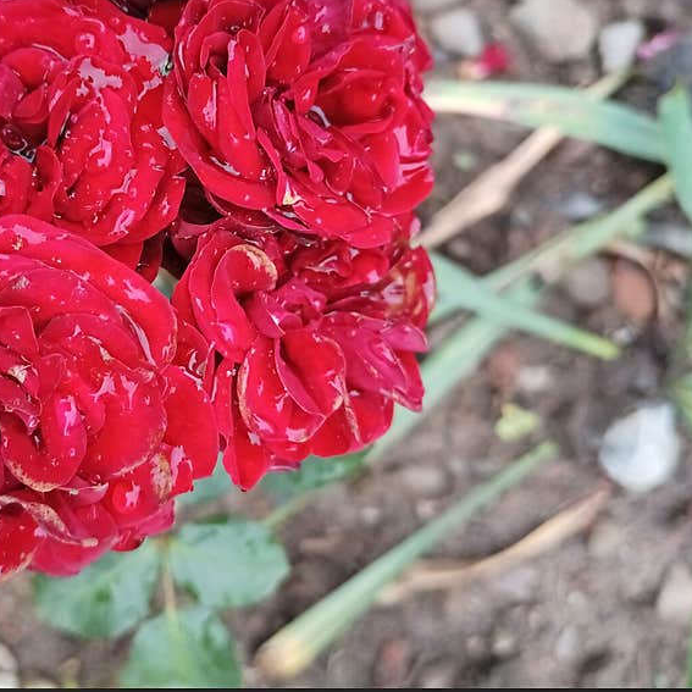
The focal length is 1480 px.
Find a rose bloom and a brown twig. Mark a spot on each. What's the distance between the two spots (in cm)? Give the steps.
Rose bloom: at (16, 396), depth ≈ 26.1 cm
Brown twig: at (499, 559), depth ≈ 45.4 cm
Offset across the image ≈ 13.5 cm
Depth offset = 45.4 - 26.1 = 19.3 cm
Straight-line distance = √(offset across the image² + depth offset²) = √(13.5² + 19.3²) = 23.6 cm
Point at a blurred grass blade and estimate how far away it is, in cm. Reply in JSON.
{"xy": [563, 115], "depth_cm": 45.1}
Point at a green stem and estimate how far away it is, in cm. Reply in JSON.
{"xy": [382, 574], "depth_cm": 43.6}
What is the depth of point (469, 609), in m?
0.455
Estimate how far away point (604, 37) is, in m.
0.472
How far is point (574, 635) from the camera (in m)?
0.455
